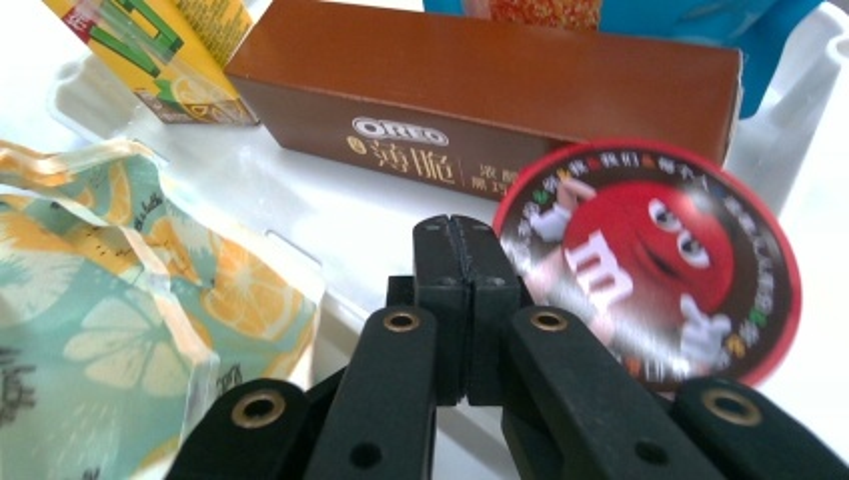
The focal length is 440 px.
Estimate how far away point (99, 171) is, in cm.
18.5
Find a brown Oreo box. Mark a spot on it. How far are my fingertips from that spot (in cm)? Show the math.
Where the fingertips would meet: at (457, 265), depth ≈ 11.2 cm
Brown Oreo box: at (481, 95), depth ≈ 15.1 cm
Forward = object depth - fingertip depth = 15.1 - 11.2 = 3.9 cm
Right of the fingertips ≈ 1.1 cm
Down from the fingertips ≈ -5.7 cm
Total distance = √(forward² + right² + down²) = √(3.9² + 1.1² + (-5.7)²) = 7.0 cm
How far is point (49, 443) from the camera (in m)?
0.09
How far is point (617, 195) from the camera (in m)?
0.12
